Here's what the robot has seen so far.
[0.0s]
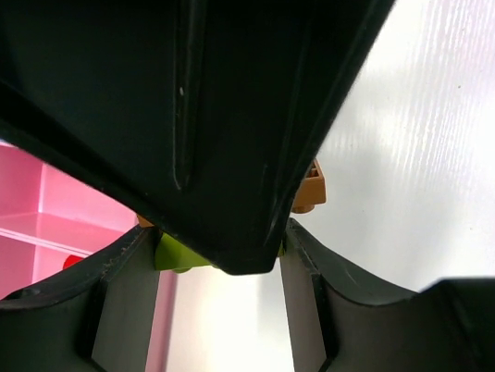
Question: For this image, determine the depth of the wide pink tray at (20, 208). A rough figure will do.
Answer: 347 millimeters.

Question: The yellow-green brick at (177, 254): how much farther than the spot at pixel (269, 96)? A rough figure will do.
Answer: 66 millimeters.

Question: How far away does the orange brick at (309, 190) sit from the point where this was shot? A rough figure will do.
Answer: 116 millimeters.

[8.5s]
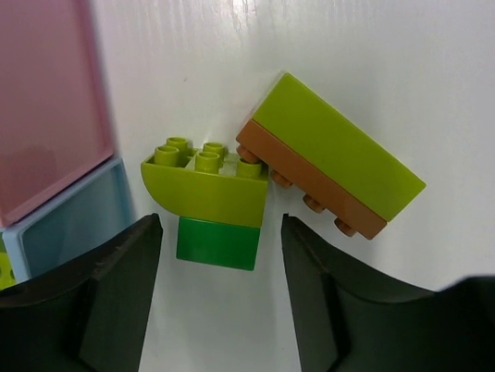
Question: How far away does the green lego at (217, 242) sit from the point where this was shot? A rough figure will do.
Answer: 141 millimeters.

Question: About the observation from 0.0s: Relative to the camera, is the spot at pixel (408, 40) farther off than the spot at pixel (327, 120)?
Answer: Yes.

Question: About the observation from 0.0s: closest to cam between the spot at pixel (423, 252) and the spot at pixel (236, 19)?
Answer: The spot at pixel (236, 19).

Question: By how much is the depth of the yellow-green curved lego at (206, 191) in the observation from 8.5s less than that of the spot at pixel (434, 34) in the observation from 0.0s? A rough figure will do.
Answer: 127 millimeters.

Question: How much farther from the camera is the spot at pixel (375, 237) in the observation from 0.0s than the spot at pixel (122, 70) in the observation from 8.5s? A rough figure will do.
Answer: 126 millimeters.

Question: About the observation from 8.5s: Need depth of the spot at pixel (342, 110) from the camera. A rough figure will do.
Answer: 151 millimeters.

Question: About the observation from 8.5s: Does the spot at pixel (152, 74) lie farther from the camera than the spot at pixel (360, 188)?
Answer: Yes.

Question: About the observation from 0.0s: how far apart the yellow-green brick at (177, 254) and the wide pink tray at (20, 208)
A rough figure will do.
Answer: 295 millimeters.

